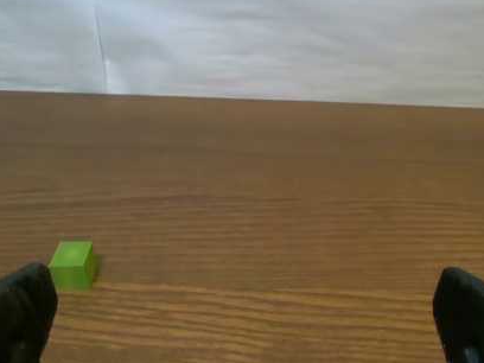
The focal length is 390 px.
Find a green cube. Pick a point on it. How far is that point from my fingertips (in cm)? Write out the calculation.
Where the fingertips would meet: pixel (243, 287), depth ≈ 9.9 cm
Green cube: pixel (74, 265), depth ≈ 29.6 cm
Forward = object depth - fingertip depth = 29.6 - 9.9 = 19.7 cm
Right of the fingertips ≈ -12.9 cm
Down from the fingertips ≈ 4.4 cm
Distance = √(forward² + right² + down²) = √(19.7² + (-12.9)² + 4.4²) = 24.0 cm
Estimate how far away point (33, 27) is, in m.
0.587
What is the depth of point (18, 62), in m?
0.619
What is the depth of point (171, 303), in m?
0.296
